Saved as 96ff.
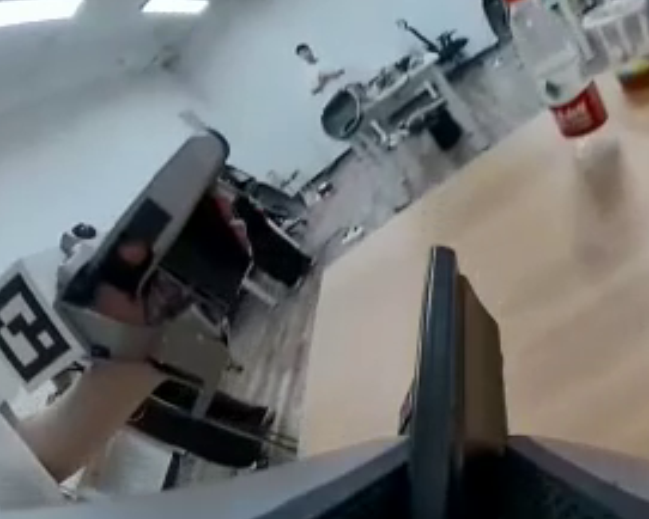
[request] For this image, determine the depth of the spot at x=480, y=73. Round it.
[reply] 3.8 metres
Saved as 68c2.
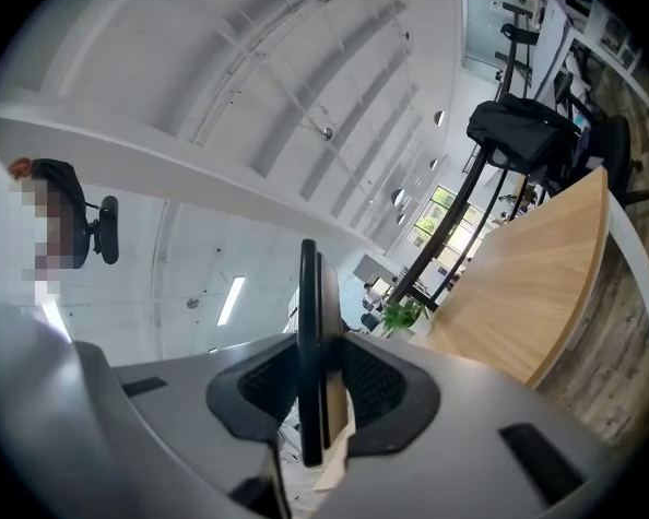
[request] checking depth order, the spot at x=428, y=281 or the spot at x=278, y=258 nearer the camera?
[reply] the spot at x=278, y=258
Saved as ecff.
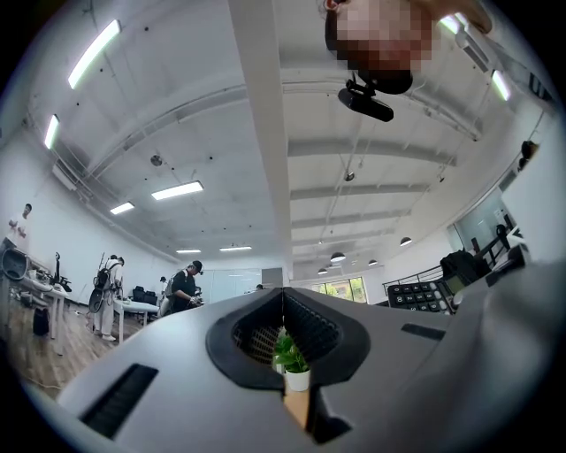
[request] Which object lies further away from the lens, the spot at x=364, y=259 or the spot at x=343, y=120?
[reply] the spot at x=364, y=259
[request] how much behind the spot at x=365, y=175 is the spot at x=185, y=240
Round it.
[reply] 2.5 metres
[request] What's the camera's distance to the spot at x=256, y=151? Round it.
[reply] 2.5 metres
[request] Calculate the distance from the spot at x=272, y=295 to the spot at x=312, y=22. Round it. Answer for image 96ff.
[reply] 3.4 metres
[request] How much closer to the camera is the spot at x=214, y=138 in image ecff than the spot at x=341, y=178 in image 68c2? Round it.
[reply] 2.3 metres
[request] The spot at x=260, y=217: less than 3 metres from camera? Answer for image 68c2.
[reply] yes
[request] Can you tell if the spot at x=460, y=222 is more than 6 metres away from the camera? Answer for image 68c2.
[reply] yes
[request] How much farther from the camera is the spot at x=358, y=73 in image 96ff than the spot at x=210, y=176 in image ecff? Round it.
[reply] 1.5 metres
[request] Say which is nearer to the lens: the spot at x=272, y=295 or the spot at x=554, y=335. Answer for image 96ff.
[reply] the spot at x=554, y=335
